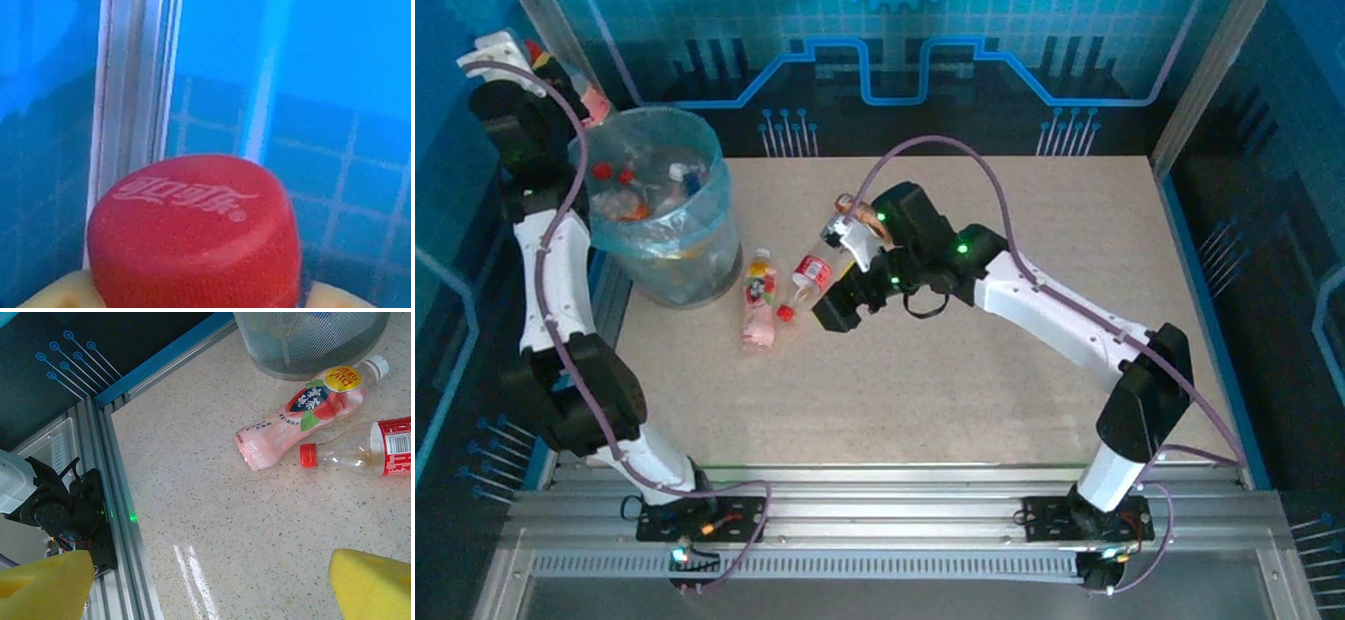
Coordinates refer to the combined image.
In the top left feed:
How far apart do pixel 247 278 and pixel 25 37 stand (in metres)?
0.23

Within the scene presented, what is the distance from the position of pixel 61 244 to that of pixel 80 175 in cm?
4.5

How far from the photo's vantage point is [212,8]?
0.36 meters

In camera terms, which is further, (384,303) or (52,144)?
(384,303)

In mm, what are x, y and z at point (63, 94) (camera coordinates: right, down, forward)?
(-78, -33, 325)

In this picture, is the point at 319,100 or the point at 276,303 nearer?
the point at 276,303

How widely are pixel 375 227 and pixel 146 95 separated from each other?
16.9 centimetres

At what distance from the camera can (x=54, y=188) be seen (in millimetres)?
344

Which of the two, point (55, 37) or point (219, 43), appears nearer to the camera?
point (55, 37)

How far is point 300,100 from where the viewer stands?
1.217 feet

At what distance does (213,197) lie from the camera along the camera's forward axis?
8.7cm

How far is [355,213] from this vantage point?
39.0 centimetres

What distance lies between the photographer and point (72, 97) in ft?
1.10

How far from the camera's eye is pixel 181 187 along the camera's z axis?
0.09 m

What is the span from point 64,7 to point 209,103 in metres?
0.12

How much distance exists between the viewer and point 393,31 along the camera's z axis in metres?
0.34

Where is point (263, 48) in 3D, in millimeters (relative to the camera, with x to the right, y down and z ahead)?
(35, -65, 364)

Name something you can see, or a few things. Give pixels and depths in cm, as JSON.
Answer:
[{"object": "red cap", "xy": [194, 250], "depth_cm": 7.6}]
